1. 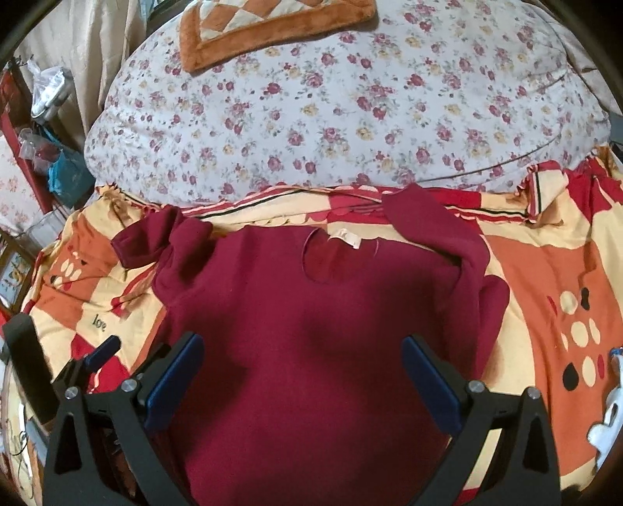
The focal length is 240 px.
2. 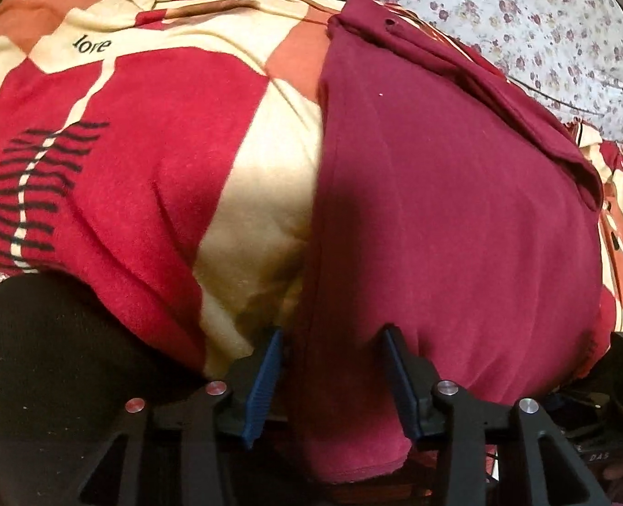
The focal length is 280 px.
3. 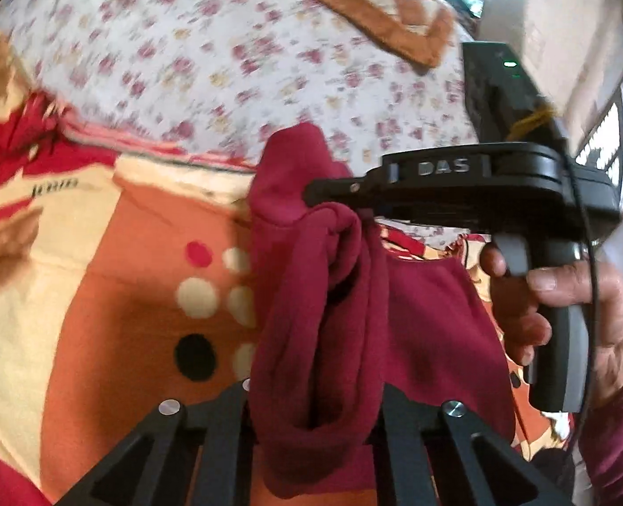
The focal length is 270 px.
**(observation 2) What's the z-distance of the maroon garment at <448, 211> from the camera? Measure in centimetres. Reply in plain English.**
Depth: 14.6 cm.

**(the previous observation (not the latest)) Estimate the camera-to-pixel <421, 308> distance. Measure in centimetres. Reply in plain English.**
I'd say 12.6 cm.

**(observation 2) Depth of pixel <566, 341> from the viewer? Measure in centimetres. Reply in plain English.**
15.8 cm.

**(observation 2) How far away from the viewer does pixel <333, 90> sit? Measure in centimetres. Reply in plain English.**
Depth: 15.1 cm.

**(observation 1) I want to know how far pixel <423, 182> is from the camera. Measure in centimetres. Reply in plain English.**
The depth is 34.1 cm.

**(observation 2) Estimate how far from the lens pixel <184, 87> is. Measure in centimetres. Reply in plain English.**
I'd estimate 12.9 cm.

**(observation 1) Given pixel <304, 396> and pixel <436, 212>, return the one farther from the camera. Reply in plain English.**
Pixel <436, 212>, I'd say.

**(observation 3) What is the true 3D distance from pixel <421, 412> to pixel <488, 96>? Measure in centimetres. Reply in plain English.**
It comes to 13.7 cm.

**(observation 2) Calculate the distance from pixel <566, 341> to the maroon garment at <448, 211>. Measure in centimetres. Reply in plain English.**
Estimated: 17.2 cm.

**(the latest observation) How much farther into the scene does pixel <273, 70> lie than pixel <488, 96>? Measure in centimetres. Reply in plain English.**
About 21.7 cm further away.

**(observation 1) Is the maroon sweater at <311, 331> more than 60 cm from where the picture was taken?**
no

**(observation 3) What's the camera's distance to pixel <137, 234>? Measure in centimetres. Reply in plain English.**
Maybe 19.1 cm.

